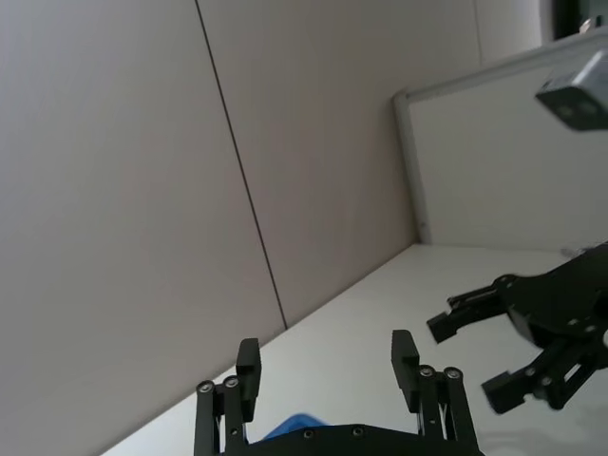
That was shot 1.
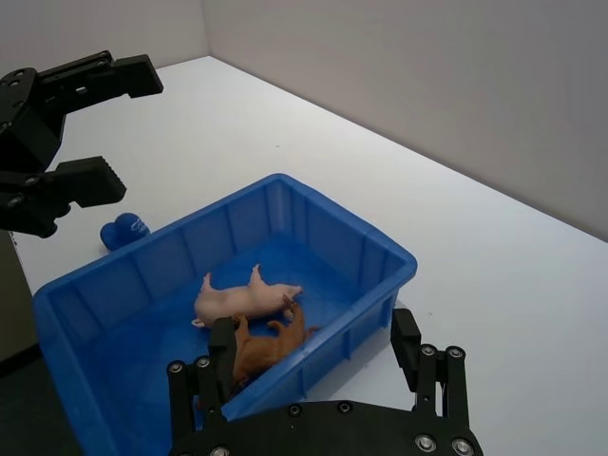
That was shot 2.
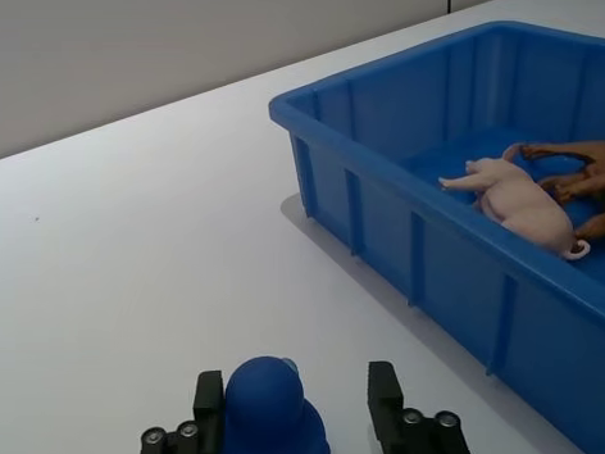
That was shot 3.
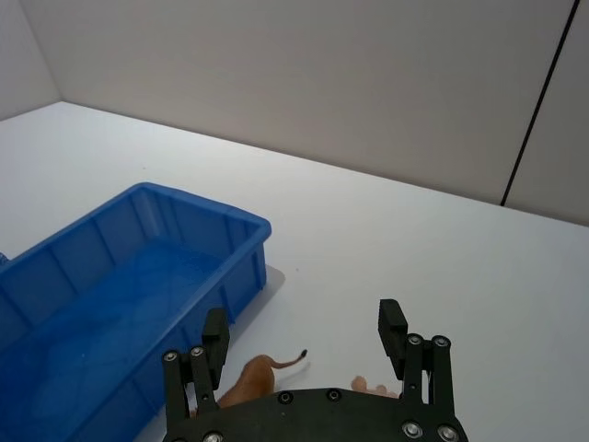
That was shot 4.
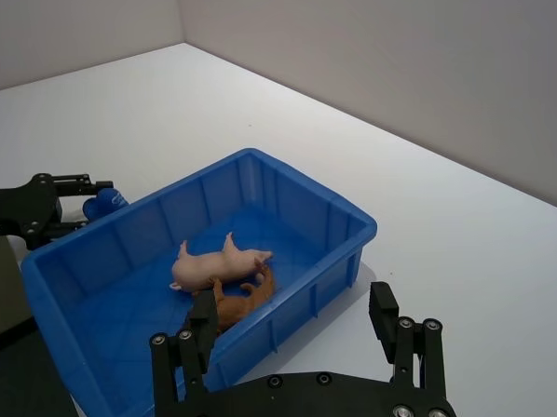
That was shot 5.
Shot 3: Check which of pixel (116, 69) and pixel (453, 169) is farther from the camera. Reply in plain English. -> Pixel (116, 69) is the more distant one.
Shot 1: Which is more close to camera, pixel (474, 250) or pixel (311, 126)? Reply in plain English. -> It's pixel (311, 126).
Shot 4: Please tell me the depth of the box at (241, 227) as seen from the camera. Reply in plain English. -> Approximately 34.9 centimeters.
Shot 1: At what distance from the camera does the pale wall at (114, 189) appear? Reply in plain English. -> 45.2 centimeters from the camera.
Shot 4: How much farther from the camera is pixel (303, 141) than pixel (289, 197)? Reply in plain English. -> Pixel (303, 141) sits 8.2 centimeters further back.
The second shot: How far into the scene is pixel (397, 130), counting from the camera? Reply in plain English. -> It's 56.4 centimeters away.
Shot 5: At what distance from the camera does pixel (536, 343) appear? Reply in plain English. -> Its depth is about 29.8 centimeters.
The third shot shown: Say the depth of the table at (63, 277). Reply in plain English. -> About 26.8 centimeters from the camera.
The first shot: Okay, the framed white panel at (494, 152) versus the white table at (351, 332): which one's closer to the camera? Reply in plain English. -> That's the white table.
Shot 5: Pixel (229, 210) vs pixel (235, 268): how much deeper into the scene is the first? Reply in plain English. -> by 8.3 centimeters
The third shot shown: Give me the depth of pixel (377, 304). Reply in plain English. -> It's roughly 24.0 centimeters from the lens.
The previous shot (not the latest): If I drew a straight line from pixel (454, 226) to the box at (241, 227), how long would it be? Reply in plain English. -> It's about 25.1 centimeters.
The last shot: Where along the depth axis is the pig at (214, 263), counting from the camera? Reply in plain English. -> I'd say 33.7 centimeters.
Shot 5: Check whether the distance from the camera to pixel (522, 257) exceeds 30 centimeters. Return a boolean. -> True
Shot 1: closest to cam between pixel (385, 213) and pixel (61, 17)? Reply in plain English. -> Pixel (61, 17) is nearer the lens.
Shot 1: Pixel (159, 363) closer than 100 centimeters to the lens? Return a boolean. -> True
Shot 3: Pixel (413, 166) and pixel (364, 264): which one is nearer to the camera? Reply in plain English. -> Looks like pixel (364, 264).
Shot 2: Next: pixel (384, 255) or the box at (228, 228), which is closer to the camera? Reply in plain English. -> The closer one is pixel (384, 255).
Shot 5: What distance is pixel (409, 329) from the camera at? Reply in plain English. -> It's about 14.3 centimeters away.
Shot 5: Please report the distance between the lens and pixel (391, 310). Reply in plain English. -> Roughly 15.3 centimeters from the viewpoint.
